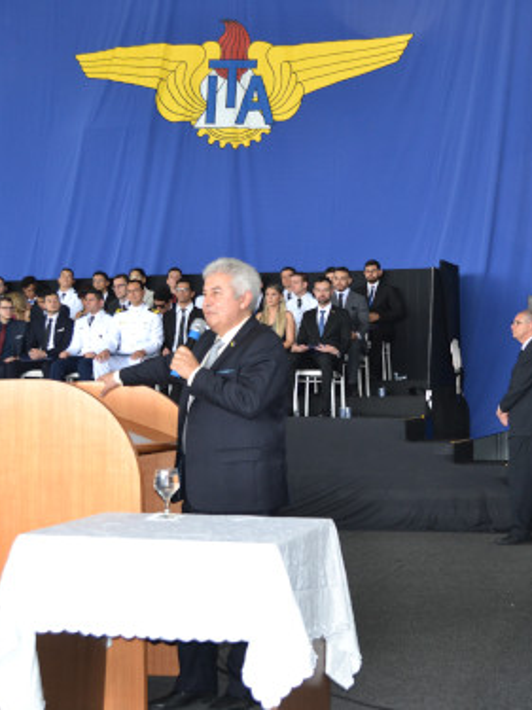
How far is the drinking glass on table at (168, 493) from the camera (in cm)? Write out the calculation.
Edges: (166, 468), (166, 517)
True size across the view ≈ 14.1 cm
Apparent size = 517 - 468 = 49 px
Focal length ≈ 1060 px
Distance from the camera = focal length * true size / apparent size = 1060 * 14.1 / 49 = 305.0 cm
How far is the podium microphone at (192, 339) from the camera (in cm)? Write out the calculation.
Edges: (202, 318), (173, 376)
True size across the view ≈ 23.2 cm
Apparent size = sqrt((202 - 173)^2 + (376 - 318)^2) = 65 px
Distance from the camera = focal length * true size / apparent size = 1060 * 23.2 / 65 = 378.3 cm
